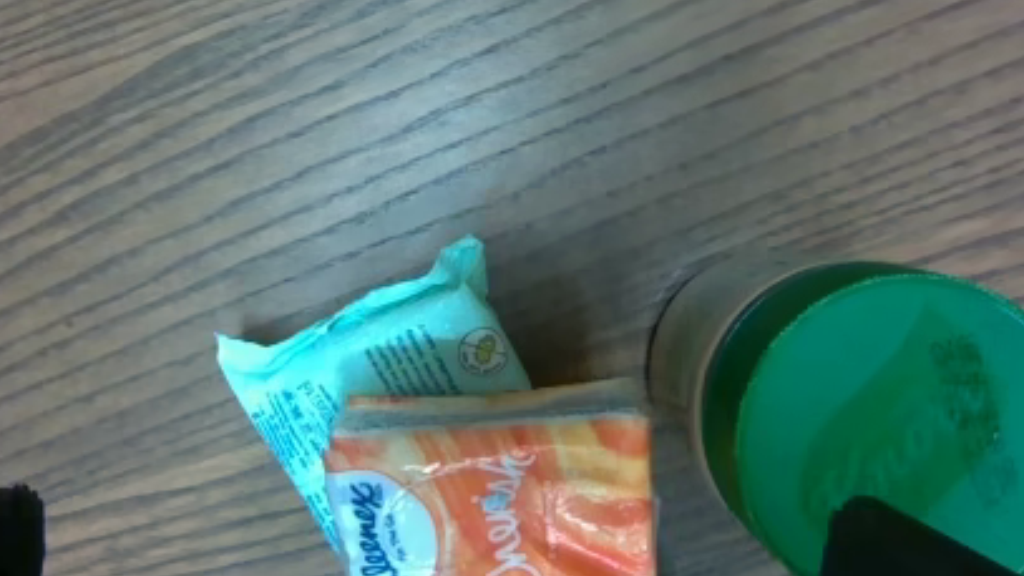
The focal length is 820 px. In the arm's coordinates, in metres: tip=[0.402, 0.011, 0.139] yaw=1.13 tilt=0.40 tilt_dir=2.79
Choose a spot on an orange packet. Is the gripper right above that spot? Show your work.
Orange packet: at (486, 486)
Going straight down, the gripper lands at: (455, 363)
Offset right in the image ≈ 0.008 m
Offset up in the image ≈ -0.021 m
Image right, in the arm's axes = (cos(yaw), sin(yaw)) = (cos(1.13), sin(1.13)) = (0.427, 0.904)
Image up, in the arm's axes = (-sin(yaw), cos(yaw)) = (-0.904, 0.427)
Move = offset right × image right + offset up × image up = 0.008 × (0.427, 0.904) + (-0.021) × (-0.904, 0.427) = (0.022, -0.002) m
New position = tip + move = (0.402, 0.011) + (0.022, -0.002) = (0.424, 0.009) m
Distance to move = √(0.022² + (-0.002)²) = 0.022 m
Lined up (within 0.02 m)? 0.022 ≥ 0.02, so no
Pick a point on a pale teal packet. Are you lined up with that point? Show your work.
Pale teal packet: at (413, 343)
Going straight down, the gripper lands at: (455, 363)
Offset right in the image ≈ -0.011 m
Offset up in the image ≈ 0.005 m
Image right, in the arm's axes = (cos(yaw), sin(yaw)) = (cos(1.13), sin(1.13)) = (0.427, 0.904)
Image up, in the arm's axes = (-sin(yaw), cos(yaw)) = (-0.904, 0.427)
Move = offset right × image right + offset up × image up = -0.011 × (0.427, 0.904) + 0.005 × (-0.904, 0.427) = (-0.009, -0.008) m
New position = tip + move = (0.402, 0.011) + (-0.009, -0.008) = (0.393, 0.003) m
Distance to move = √((-0.009)² + (-0.008)²) = 0.012 m
Lined up (within 0.02 m)? 0.012 < 0.02, so yes
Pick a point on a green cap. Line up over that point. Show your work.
Green cap: at (912, 401)
Going straight down, the gripper lands at: (455, 363)
Offset right in the image ≈ 0.086 m
Offset up in the image ≈ 0.004 m
Image right, in the arm's axes = (cos(yaw), sin(yaw)) = (cos(1.13), sin(1.13)) = (0.427, 0.904)
Image up, in the arm's axes = (-sin(yaw), cos(yaw)) = (-0.904, 0.427)
Move = offset right × image right + offset up × image up = 0.086 × (0.427, 0.904) + 0.004 × (-0.904, 0.427) = (0.033, 0.079) m
New position = tip + move = (0.402, 0.011) + (0.033, 0.079) = (0.435, 0.090) m
Distance to move = √(0.033² + 0.079²) = 0.086 m
Lined up already (within 0.02 m)? 0.086 ≥ 0.02, so no
